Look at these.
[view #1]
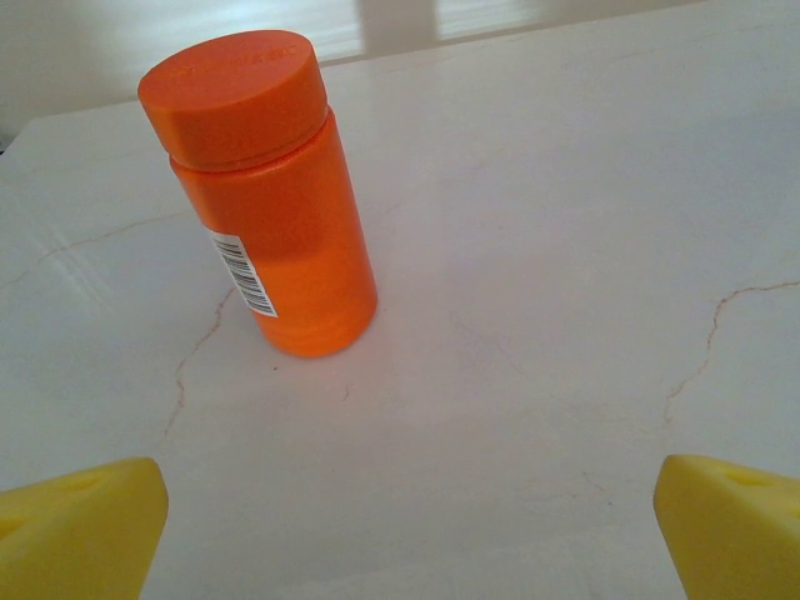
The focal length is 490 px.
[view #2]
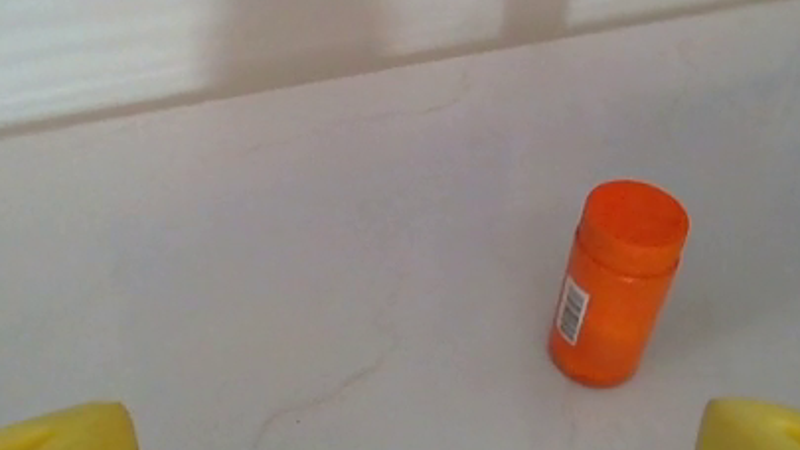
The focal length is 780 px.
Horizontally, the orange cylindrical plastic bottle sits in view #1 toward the left.
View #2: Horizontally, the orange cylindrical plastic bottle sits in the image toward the right.
